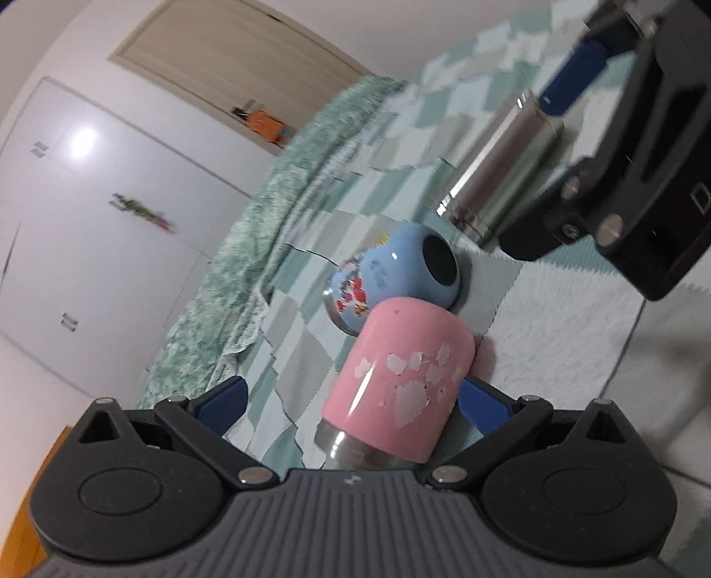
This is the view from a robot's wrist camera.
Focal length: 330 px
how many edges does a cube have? A cube has 12 edges.
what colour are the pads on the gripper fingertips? dark blue
What's the depth of pixel (541, 154) in this frame? No need to be exact. 250mm, roughly.
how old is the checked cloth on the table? Can't tell its age from a photo.
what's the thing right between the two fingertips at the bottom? a cup with chipped paint
How much greater is the camera distance to pixel (564, 80) than to pixel (124, 430)? No need to be exact. 58mm farther.
Estimate how far from the lens the pink cup located at (400, 382) is. No need to be exact. Looks like 192mm.
Which is farther away in this picture, pixel (571, 405) or pixel (333, 48)? pixel (333, 48)
